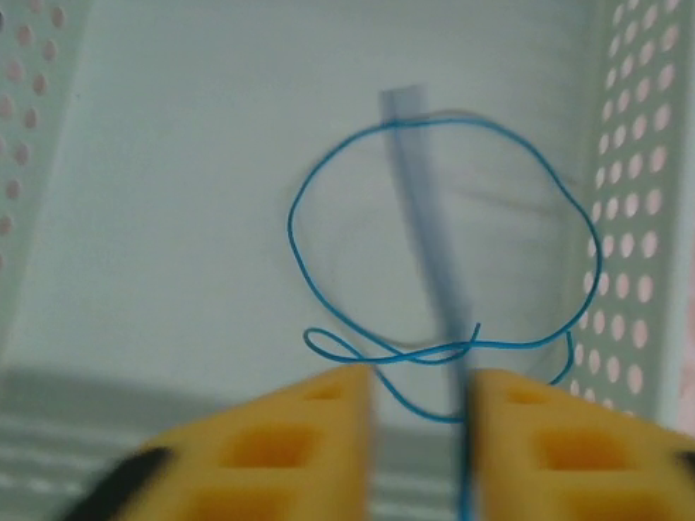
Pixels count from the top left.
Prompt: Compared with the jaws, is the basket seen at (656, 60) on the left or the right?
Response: right

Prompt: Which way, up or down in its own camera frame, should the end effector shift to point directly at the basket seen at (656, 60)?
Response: up

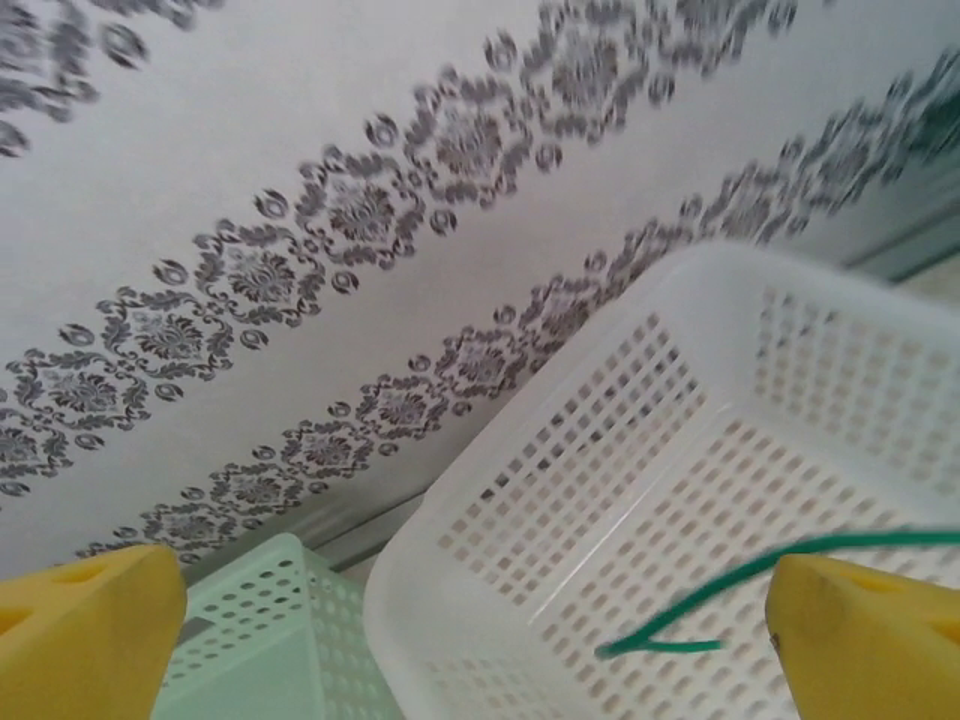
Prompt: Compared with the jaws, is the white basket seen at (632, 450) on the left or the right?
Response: right

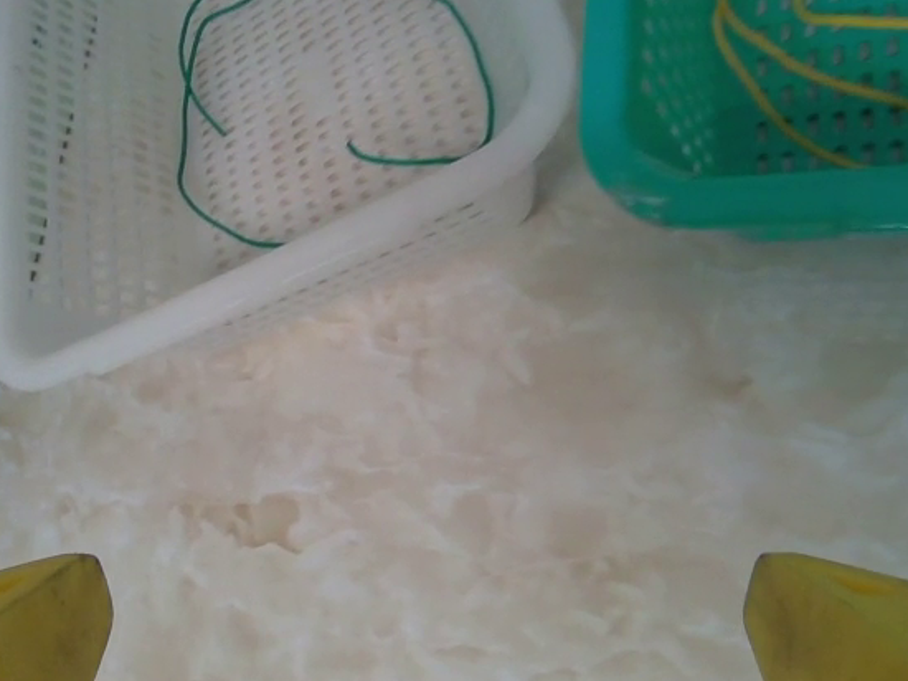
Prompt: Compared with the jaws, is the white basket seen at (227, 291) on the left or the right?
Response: left

